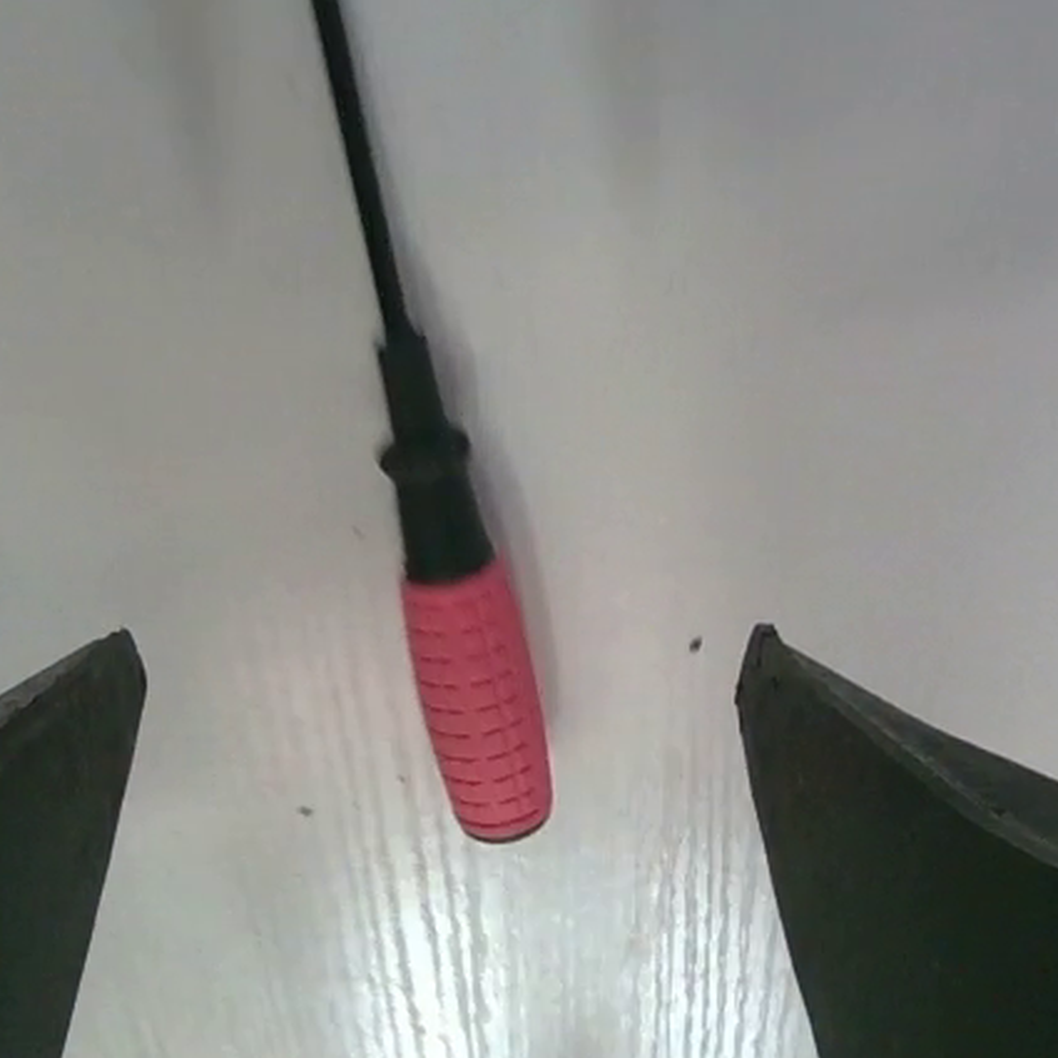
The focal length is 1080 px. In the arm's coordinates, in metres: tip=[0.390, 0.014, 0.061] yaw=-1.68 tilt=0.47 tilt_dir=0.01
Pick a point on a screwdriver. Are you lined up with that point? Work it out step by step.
Screwdriver: pixel (474, 670)
Where the gripper would land: (453, 536)
Error right in the image ~ 0.004 m
Error up in the image ~ -0.024 m
Image right, in the arm's axes = (cos(yaw), sin(yaw)) = (cos(-1.68), sin(-1.68)) = (-0.109, -0.994)
Image up, in the arm's axes = (-sin(yaw), cos(yaw)) = (0.994, -0.109)
Move = error right * image right + error up * image up = 0.004 * (-0.109, -0.994) + (-0.024) * (0.994, -0.109) = (-0.024, -0.001) m
Target = tip + move = (0.390, 0.014) + (-0.024, -0.001) = (0.366, 0.013) m
Distance to move = sqrt((-0.024)**2 + (-0.001)**2) = 0.024 m
Lined up (within 0.02 m)? 0.024 >= 0.02, so no
